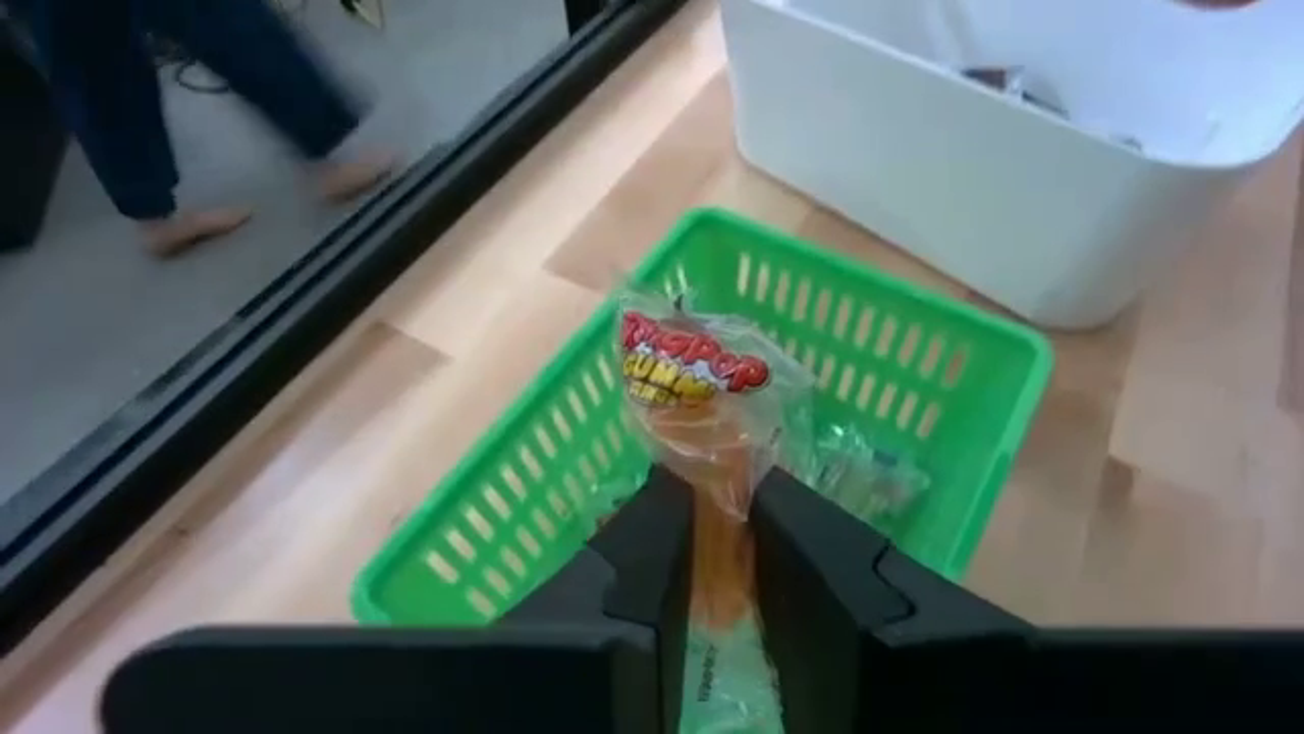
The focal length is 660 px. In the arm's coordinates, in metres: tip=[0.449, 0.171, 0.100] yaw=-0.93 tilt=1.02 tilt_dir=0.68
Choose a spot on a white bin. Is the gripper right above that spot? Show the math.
White bin: pixel (958, 172)
Going straight down, the gripper lands at: (718, 488)
Offset right in the image ≈ 0.089 m
Offset up in the image ≈ 0.137 m
Image right, in the arm's axes = (cos(yaw), sin(yaw)) = (cos(-0.93), sin(-0.93)) = (0.598, -0.802)
Image up, in the arm's axes = (-sin(yaw), cos(yaw)) = (0.802, 0.598)
Move = offset right · image right + offset up · image up = 0.089 · (0.598, -0.802) + 0.137 · (0.802, 0.598) = (0.163, 0.011) m
New position = tip + move = (0.449, 0.171) + (0.163, 0.011) = (0.612, 0.182) m
Length of the move = √(0.163² + 0.011²) = 0.163 m
Lined up (within 0.02 m)? 0.163 ≥ 0.02, so no
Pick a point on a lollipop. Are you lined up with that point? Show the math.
Lollipop: pixel (693, 388)
Going straight down, the gripper lands at: (718, 488)
Offset right in the image ≈ -0.003 m
Offset up in the image ≈ 0.006 m
Image right, in the arm's axes = (cos(yaw), sin(yaw)) = (cos(-0.93), sin(-0.93)) = (0.598, -0.802)
Image up, in the arm's axes = (-sin(yaw), cos(yaw)) = (0.802, 0.598)
Move = offset right · image right + offset up · image up = -0.003 · (0.598, -0.802) + 0.006 · (0.802, 0.598) = (0.003, 0.006) m
New position = tip + move = (0.449, 0.171) + (0.003, 0.006) = (0.452, 0.177) m
Length of the move = √(0.003² + 0.006²) = 0.007 m
Lined up (within 0.02 m)? 0.007 < 0.02, so yes
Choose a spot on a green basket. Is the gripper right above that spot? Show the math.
Green basket: pixel (512, 535)
Going straight down, the gripper lands at: (718, 488)
Offset right in the image ≈ -0.056 m
Offset up in the image ≈ 0.027 m, ignoring height (the point only appears below the landing spot because of the viewpoint)
Image right, in the arm's axes = (cos(yaw), sin(yaw)) = (cos(-0.93), sin(-0.93)) = (0.598, -0.802)
Image up, in the arm's axes = (-sin(yaw), cos(yaw)) = (0.802, 0.598)
Move = offset right · image right + offset up · image up = -0.056 · (0.598, -0.802) + 0.027 · (0.802, 0.598) = (-0.012, 0.061) m
New position = tip + move = (0.449, 0.171) + (-0.012, 0.061) = (0.437, 0.232) m
Length of the move = √((-0.012)² + 0.061²) = 0.062 m
Lined up (within 0.02 m)? 0.062 ≥ 0.02, so no
